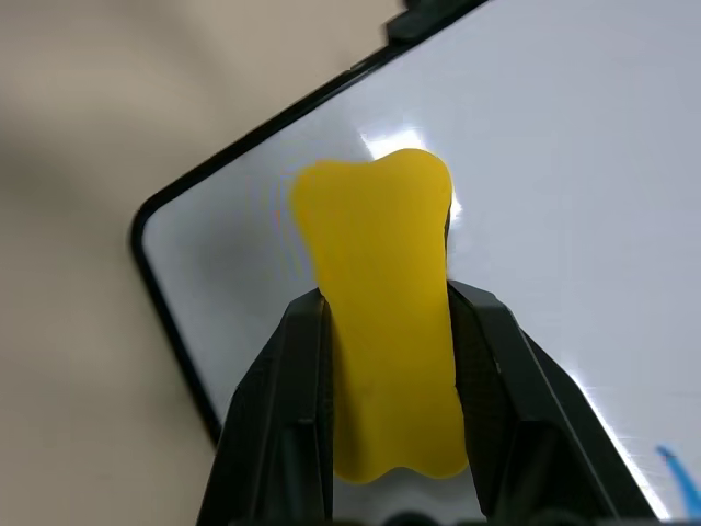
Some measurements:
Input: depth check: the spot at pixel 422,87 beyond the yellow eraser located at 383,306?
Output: yes
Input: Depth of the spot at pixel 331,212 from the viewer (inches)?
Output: 3.7 inches
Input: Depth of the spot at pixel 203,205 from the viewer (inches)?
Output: 4.5 inches
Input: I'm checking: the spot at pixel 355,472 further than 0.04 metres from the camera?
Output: yes
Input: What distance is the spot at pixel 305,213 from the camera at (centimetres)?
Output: 9.6 centimetres
